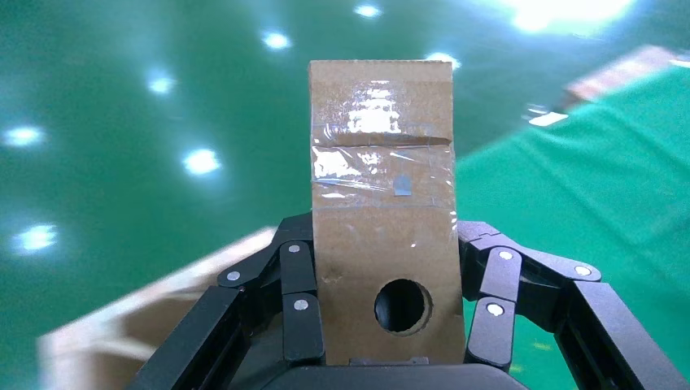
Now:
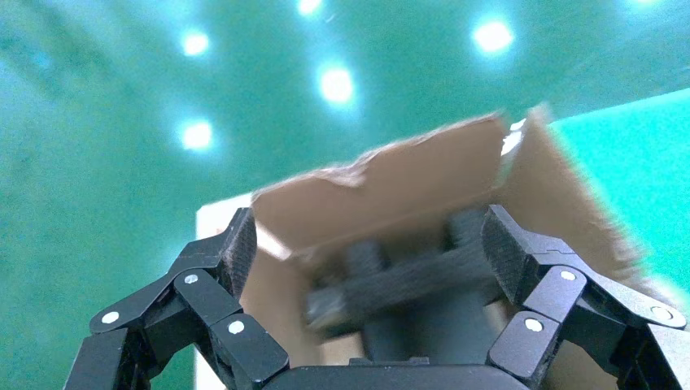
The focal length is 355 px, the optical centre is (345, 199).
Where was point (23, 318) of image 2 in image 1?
out of view
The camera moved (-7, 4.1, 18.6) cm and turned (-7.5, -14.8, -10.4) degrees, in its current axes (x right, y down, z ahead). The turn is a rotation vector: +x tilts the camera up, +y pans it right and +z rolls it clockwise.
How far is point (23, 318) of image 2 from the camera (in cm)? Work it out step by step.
Match in image 1: out of view, so can't triangulate
Estimated depth ≈ 43.6 cm
